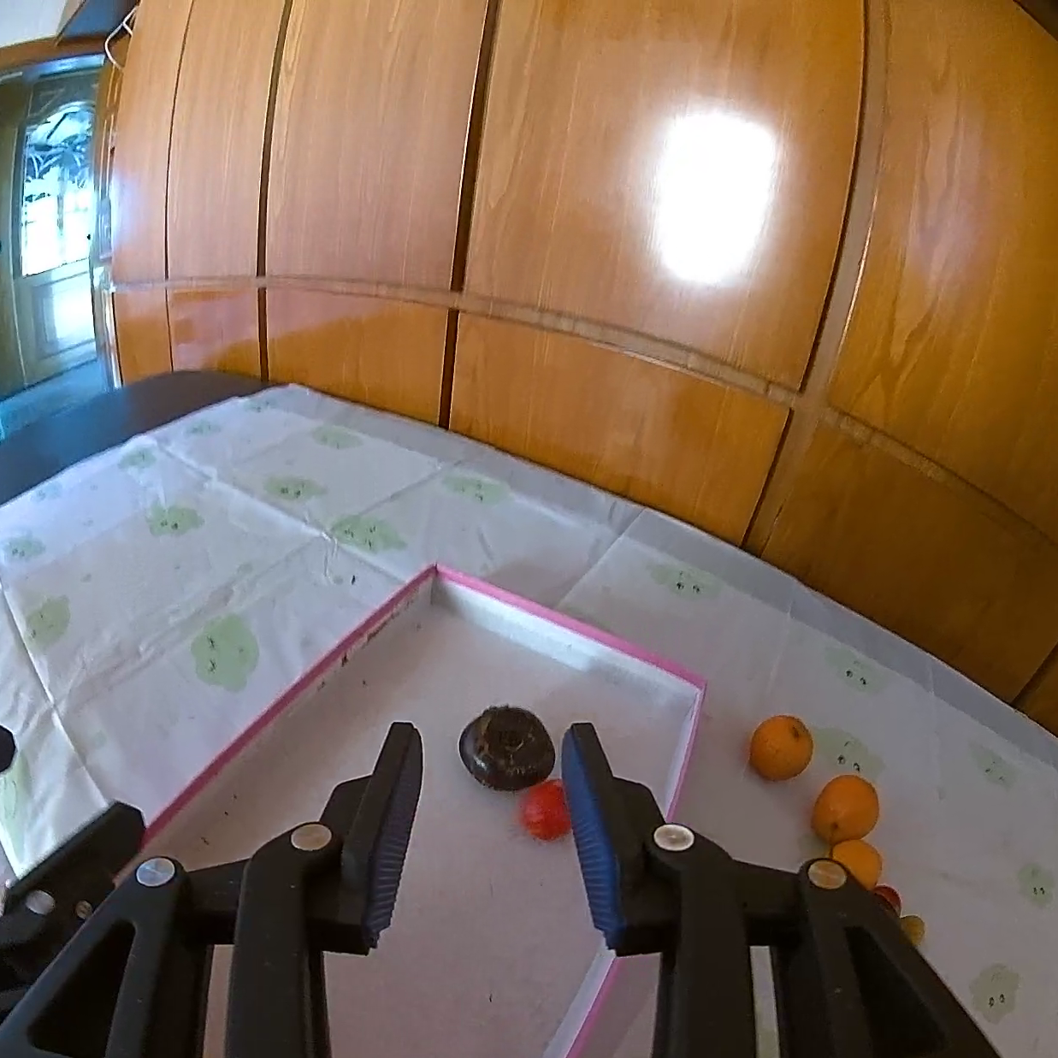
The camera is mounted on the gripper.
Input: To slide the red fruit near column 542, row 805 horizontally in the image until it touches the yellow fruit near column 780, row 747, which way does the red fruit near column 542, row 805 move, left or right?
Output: right
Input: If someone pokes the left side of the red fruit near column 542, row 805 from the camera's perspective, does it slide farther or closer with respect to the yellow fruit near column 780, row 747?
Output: closer
